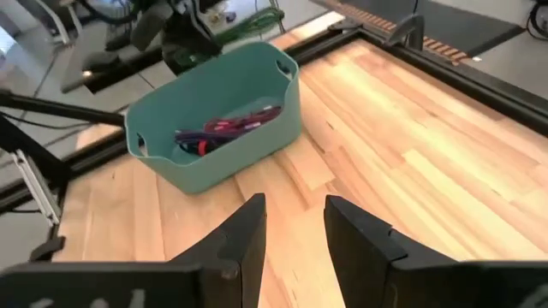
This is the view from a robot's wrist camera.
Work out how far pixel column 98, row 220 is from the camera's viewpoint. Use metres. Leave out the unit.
0.48

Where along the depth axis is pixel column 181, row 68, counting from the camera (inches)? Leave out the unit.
21

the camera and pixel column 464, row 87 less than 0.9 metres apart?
Yes

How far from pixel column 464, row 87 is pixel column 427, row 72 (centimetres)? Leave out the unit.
8

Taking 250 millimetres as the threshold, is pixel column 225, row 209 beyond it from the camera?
Yes

